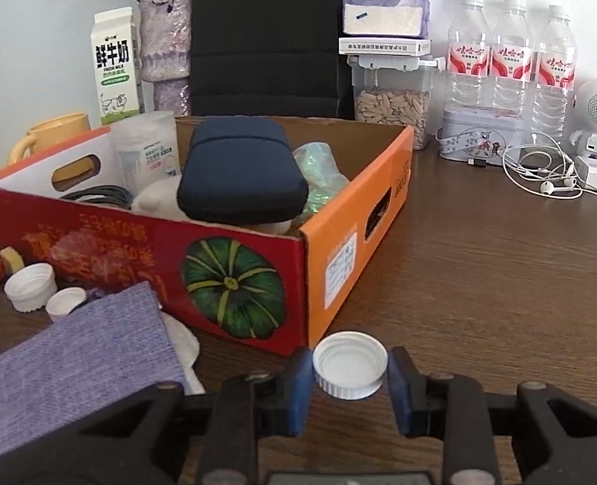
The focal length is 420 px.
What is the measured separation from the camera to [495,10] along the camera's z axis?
49.2 cm

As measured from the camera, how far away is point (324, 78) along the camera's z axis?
549 millimetres

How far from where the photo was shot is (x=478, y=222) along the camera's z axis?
0.34 m

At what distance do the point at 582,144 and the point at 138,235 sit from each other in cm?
57.5

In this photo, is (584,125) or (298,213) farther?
(584,125)

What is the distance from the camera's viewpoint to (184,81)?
2.194 feet

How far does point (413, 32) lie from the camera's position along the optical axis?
1.520 ft

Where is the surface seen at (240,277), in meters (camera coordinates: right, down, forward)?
(-0.027, 0.016, 0.196)

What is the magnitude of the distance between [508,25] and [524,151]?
0.19 m

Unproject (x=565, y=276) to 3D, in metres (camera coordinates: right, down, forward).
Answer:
(0.191, 0.024, 0.261)

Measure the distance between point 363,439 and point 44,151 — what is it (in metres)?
0.39

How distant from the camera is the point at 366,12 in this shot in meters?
0.47

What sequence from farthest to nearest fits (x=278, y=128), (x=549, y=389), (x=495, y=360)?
(x=278, y=128) → (x=495, y=360) → (x=549, y=389)

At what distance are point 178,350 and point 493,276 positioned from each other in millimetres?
208

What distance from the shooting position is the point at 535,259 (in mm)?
285

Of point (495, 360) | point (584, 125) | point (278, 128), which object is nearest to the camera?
point (495, 360)

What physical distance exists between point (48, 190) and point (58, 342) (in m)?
0.23

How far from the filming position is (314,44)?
1.751 ft

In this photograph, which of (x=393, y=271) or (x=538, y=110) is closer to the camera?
(x=393, y=271)

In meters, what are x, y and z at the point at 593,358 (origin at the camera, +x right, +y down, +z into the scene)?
(0.163, 0.065, 0.188)

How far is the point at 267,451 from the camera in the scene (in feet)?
0.54

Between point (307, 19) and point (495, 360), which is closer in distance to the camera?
point (495, 360)

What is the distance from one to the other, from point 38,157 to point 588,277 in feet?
1.63
